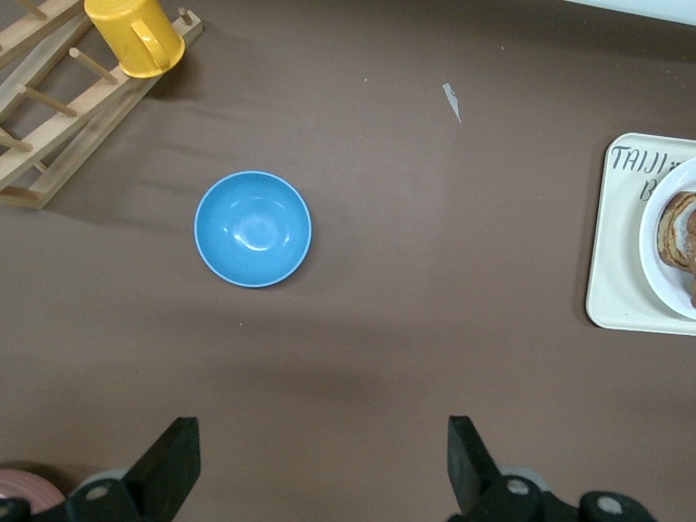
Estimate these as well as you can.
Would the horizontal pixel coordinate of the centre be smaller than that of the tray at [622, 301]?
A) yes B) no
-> A)
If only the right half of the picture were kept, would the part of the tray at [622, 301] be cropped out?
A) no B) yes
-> A)
